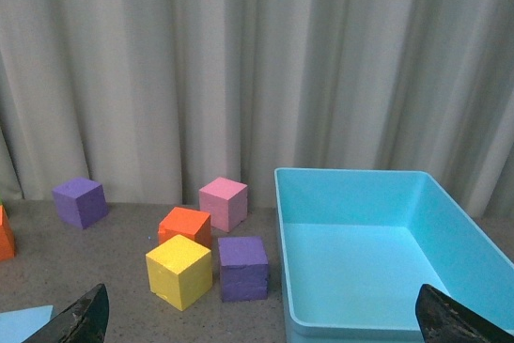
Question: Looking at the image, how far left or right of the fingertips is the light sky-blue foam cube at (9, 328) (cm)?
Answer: left 22.4

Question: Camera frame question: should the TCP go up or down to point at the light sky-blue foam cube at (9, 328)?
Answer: down

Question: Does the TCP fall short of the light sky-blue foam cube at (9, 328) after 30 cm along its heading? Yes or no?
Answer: no

